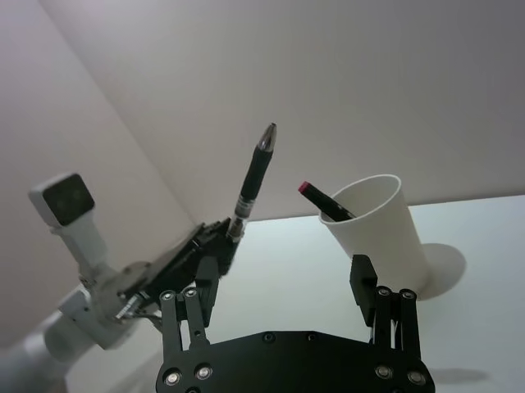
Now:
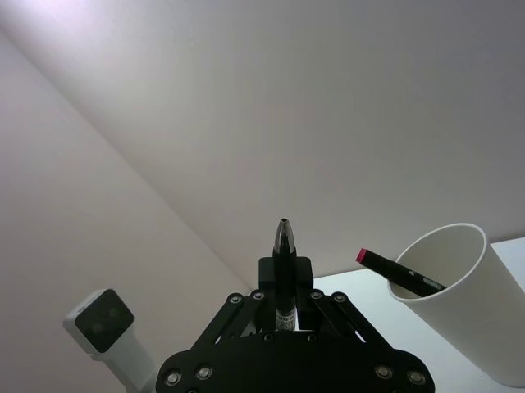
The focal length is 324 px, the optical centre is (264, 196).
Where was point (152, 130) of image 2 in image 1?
[125, 44]
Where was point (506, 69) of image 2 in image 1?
[453, 56]
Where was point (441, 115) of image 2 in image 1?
[396, 86]
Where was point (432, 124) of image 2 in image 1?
[387, 93]
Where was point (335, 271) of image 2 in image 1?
[278, 215]
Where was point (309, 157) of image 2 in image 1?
[277, 103]
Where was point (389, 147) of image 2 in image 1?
[348, 107]
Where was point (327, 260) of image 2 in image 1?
[273, 205]
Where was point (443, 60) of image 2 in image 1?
[408, 36]
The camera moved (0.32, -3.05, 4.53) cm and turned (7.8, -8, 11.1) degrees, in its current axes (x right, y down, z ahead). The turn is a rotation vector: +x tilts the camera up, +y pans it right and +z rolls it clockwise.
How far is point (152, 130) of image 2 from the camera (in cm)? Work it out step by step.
Same point in image 1: (125, 44)
Lens distortion: small
Without the rotation = (125, 44) rotated by (-7.8, 8, -11.1) degrees = (161, 123)
Shift in x = 161 - 152 = 9 px, too small to triangulate
Depth by eye ≈ 77.1 cm
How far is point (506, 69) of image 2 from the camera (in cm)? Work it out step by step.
Same point in image 1: (453, 56)
Lens distortion: small
Without the rotation = (453, 56) rotated by (-7.8, 8, -11.1) degrees = (477, 57)
Shift in x = 477 - 506 = -29 px
Pixels from centre = 477 - 264 = 213 px
Depth = (focal length · move right - pixels from centre · move ahead) / shift = (324 · 0.32 - 213 · 4.53) / (-29) = (103.68 - 964.89) / (-29) = -861.21 / (-29) = 29.7 cm
